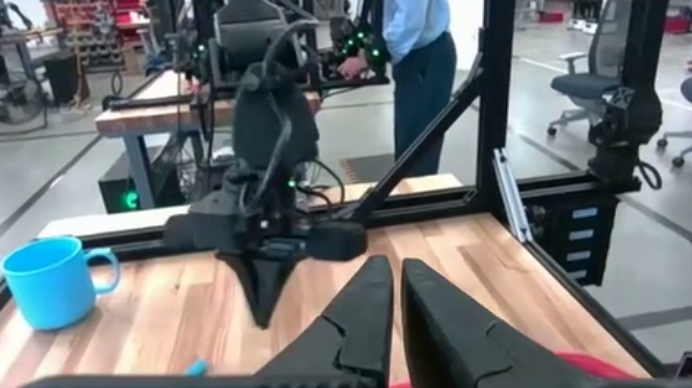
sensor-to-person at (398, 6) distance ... 166 centimetres.
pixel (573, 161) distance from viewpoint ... 296 centimetres.
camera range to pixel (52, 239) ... 61 centimetres.
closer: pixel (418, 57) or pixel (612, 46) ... Pixel (418, 57).
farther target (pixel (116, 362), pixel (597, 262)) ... Pixel (597, 262).
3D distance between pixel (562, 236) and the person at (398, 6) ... 114 centimetres.
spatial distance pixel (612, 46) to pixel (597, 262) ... 298 centimetres.
